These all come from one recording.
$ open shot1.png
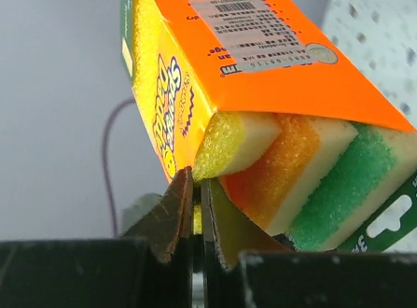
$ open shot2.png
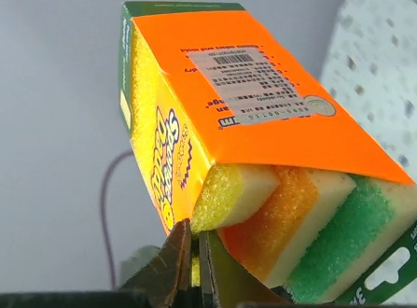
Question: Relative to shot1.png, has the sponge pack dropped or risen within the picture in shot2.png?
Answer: dropped

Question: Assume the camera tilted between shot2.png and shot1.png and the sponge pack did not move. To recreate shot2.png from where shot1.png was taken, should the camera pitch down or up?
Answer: up

